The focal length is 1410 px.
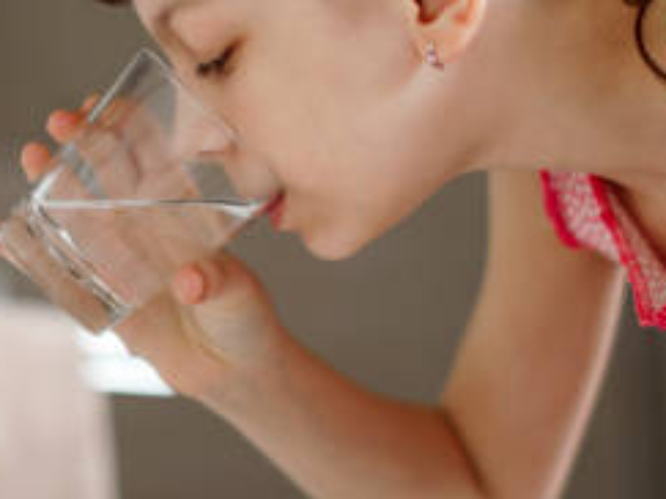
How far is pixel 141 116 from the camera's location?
763 mm

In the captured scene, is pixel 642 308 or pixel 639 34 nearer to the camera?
pixel 639 34

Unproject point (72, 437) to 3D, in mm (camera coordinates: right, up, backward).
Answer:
(-318, -229, -1706)

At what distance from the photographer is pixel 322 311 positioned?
2541 millimetres

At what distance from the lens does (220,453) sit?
2.42m

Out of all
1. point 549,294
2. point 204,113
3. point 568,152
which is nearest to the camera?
point 204,113

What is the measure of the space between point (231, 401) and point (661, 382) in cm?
174

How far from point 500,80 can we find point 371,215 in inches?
4.5

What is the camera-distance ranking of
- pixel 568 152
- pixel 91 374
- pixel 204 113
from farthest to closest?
pixel 91 374, pixel 568 152, pixel 204 113

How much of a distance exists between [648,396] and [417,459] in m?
1.67

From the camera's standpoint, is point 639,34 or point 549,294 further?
point 549,294

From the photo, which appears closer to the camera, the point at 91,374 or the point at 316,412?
the point at 316,412

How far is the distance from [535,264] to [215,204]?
14.0 inches

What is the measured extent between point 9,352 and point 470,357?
807 millimetres

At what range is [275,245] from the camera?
8.12ft

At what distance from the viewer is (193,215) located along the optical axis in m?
0.80

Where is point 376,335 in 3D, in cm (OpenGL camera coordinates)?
(8, -16, -255)

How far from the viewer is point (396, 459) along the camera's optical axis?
1007 mm

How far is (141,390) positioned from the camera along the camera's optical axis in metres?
2.38

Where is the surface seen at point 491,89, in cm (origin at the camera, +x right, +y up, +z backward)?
(10, 10, -86)

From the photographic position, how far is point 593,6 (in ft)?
2.86

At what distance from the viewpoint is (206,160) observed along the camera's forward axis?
0.78m

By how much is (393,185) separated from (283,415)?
20cm
